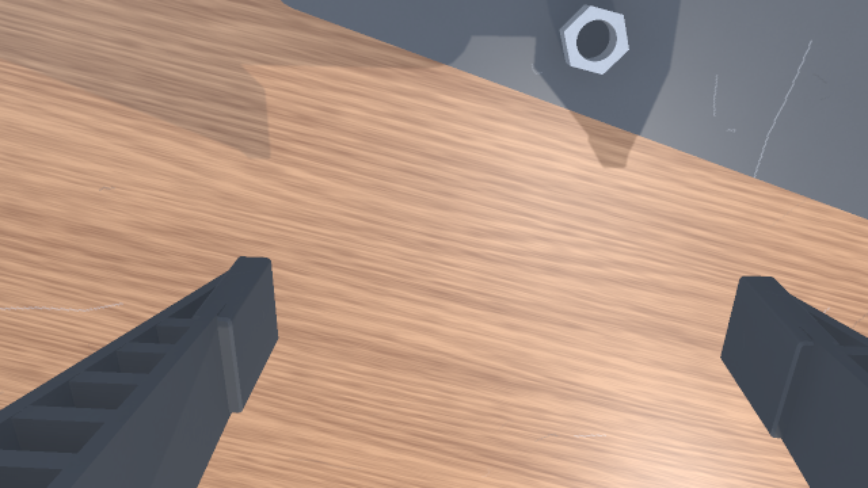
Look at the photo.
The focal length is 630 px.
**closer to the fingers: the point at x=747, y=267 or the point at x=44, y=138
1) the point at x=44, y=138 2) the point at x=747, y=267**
2

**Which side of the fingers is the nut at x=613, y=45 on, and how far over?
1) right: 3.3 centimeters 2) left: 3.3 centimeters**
1

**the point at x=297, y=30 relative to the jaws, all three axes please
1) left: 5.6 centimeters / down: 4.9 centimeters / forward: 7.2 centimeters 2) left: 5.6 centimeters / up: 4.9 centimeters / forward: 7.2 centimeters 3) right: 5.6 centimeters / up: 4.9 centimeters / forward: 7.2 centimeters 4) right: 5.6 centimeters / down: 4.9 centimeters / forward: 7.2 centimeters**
2

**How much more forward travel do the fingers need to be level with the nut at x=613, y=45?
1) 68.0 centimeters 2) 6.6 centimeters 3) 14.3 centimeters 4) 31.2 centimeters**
2

